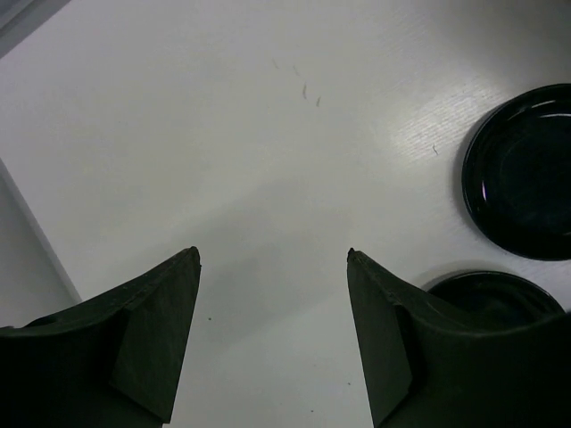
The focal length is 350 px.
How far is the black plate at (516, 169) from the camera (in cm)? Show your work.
Real span ≈ 13.6 cm
Edge pixels: (516, 98), (516, 253)
Span in the image = 253 − 98 = 155 px
Distance = focal length × real span / span in the image = 350 × 13.6 / 155 = 30.7 cm
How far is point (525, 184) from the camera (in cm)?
31.2
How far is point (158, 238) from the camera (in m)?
0.389
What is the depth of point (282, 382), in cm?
38.6
